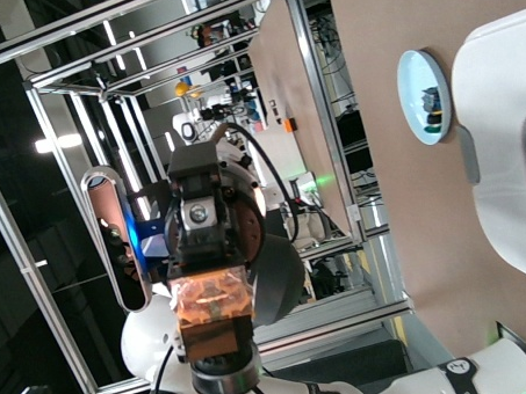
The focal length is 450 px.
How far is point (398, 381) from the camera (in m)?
0.846
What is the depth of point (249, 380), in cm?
24.1
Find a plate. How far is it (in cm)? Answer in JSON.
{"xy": [425, 96], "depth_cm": 83.2}
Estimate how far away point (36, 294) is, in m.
1.503
